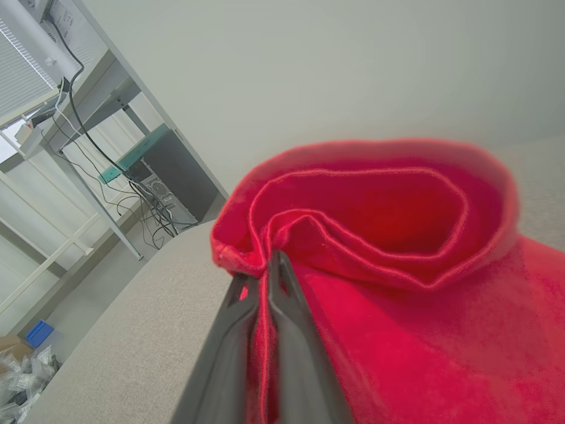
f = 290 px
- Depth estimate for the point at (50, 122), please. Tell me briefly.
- Close to 109.2 centimetres.
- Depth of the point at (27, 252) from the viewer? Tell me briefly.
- Around 200.9 centimetres.
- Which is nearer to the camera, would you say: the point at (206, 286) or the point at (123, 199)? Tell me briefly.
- The point at (206, 286).
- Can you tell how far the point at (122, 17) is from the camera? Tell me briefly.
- Looks like 63.0 centimetres.
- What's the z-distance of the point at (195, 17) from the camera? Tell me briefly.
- I'd say 58.0 centimetres.
